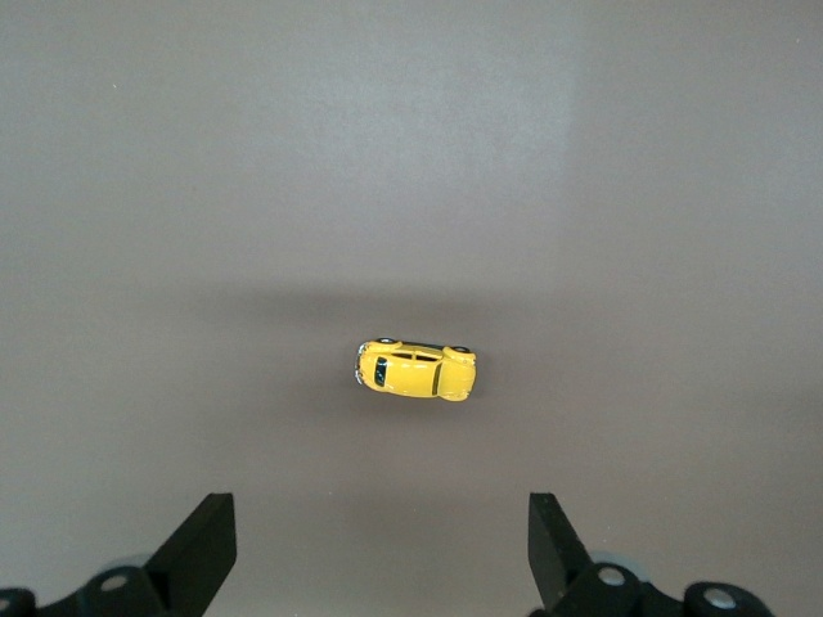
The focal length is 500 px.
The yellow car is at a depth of 43.4 centimeters.
